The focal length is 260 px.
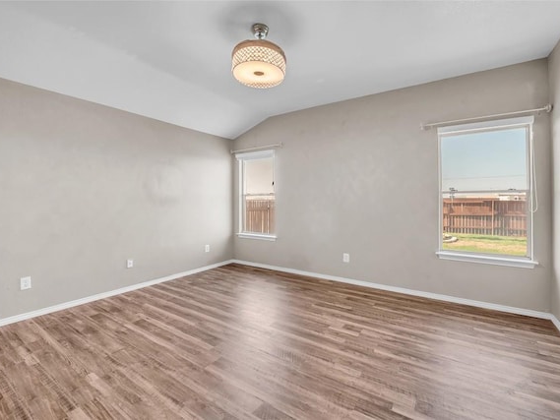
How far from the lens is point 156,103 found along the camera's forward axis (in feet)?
12.1

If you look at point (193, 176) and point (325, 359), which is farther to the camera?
point (193, 176)

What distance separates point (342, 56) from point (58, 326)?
158 inches

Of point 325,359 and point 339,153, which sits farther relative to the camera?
point 339,153

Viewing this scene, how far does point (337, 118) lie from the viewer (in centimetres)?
398

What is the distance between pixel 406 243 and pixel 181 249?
3485 millimetres

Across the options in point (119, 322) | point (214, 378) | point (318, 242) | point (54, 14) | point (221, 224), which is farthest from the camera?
point (221, 224)

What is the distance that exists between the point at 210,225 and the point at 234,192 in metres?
0.87

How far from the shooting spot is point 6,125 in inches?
106

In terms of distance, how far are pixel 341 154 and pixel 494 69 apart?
1.99 m

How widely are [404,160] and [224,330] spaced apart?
3002mm

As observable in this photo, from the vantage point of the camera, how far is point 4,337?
2423mm

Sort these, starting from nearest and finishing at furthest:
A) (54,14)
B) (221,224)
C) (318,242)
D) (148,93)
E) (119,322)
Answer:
(54,14)
(119,322)
(148,93)
(318,242)
(221,224)

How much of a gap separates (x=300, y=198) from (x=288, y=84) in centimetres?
177

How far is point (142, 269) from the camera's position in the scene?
386cm

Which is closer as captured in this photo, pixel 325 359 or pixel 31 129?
pixel 325 359

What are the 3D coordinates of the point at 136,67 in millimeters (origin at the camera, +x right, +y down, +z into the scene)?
(-1628, -1621, 2980)

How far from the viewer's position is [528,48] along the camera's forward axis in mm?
2526

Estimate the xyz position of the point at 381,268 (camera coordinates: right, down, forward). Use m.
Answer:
(1.43, 0.82, 3.63)

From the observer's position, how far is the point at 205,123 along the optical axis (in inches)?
174

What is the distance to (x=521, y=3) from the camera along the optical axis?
1982 mm

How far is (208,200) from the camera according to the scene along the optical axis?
15.9 ft

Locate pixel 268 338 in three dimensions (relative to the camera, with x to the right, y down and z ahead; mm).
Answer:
(-104, 1169, 2352)
